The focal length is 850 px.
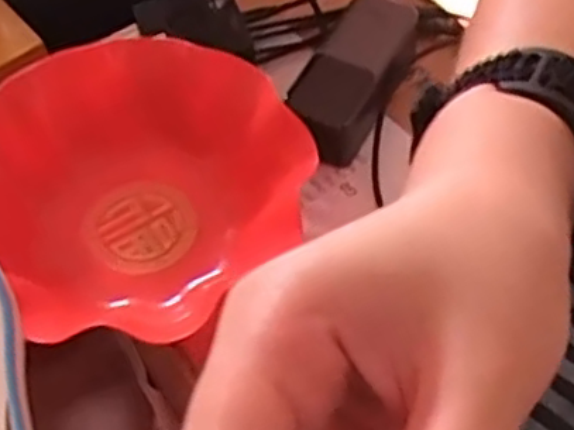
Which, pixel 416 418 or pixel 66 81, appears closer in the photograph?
pixel 416 418

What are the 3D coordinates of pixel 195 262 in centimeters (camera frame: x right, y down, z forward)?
(-6.1, 3.2, 57.6)

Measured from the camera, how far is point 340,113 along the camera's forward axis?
23.69 inches

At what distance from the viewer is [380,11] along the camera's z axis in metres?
0.660

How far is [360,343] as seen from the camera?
0.160 metres

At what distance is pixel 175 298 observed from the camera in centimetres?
55.8

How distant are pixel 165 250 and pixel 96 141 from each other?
91 millimetres

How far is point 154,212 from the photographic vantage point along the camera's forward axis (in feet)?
1.988

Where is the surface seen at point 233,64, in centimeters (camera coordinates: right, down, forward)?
(-3.8, -10.6, 60.3)

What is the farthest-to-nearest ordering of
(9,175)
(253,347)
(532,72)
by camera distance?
(9,175)
(532,72)
(253,347)

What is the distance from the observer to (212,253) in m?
0.577

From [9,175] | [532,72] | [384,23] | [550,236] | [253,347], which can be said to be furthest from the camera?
[384,23]

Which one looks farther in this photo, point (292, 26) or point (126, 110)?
point (292, 26)

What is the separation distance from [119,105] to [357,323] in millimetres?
473

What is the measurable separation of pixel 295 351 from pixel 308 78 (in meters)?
0.480

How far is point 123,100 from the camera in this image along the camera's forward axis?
1.979ft

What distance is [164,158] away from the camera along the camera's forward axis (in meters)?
0.613

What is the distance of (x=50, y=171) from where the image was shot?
23.32 inches

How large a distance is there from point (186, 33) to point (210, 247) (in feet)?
0.532

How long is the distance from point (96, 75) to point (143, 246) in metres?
0.123

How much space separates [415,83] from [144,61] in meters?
0.209

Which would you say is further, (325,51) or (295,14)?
(295,14)

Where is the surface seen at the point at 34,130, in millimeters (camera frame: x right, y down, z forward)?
(-169, -57, 586)
